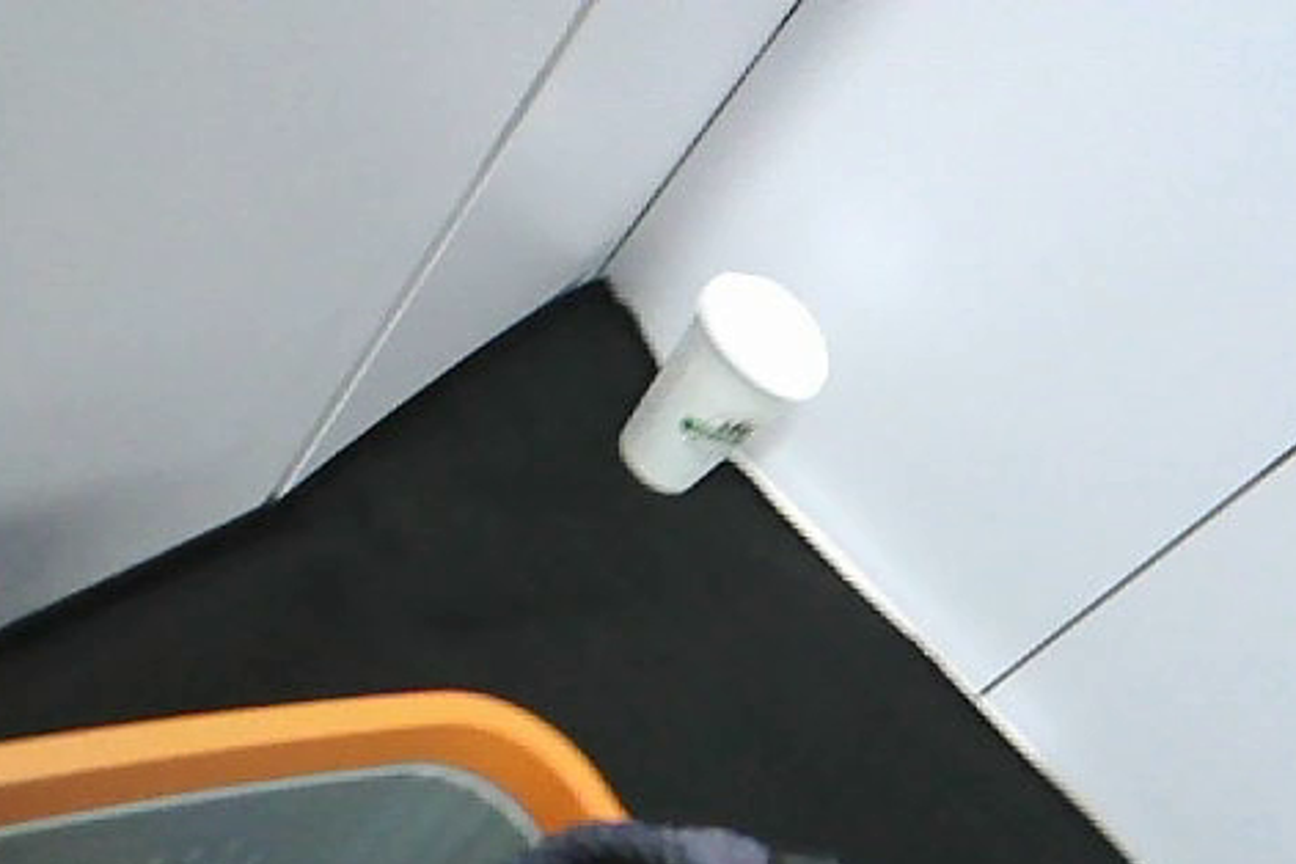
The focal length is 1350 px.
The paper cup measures 73 mm across.
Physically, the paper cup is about 141 mm in length.
